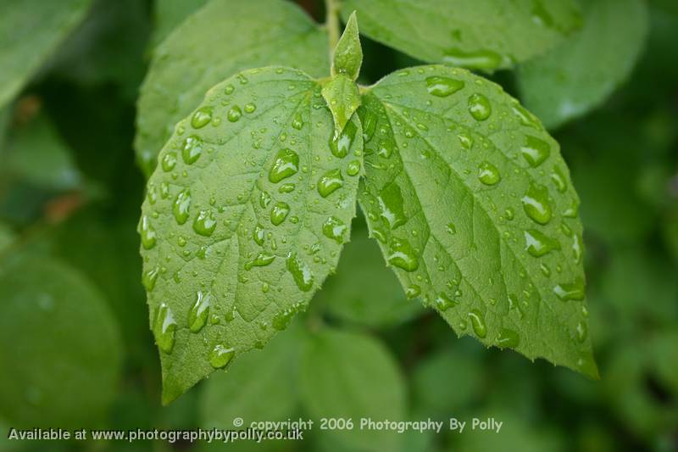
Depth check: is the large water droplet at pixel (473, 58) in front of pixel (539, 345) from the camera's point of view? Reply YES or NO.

NO

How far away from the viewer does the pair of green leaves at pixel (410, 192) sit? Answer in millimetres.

About 158mm from the camera.

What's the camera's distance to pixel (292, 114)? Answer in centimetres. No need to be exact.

Roughly 16cm from the viewpoint.

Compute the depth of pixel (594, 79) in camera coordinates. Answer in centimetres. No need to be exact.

Approximately 22cm.

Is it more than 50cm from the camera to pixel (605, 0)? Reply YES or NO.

NO

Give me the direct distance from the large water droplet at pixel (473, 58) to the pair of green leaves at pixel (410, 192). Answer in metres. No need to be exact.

Looks like 0.04m.

